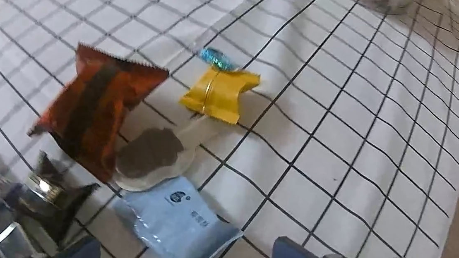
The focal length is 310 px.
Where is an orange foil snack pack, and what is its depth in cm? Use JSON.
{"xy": [85, 119], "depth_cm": 22.4}
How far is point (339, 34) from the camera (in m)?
0.327
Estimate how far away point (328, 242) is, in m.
0.231
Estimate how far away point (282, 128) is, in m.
0.271
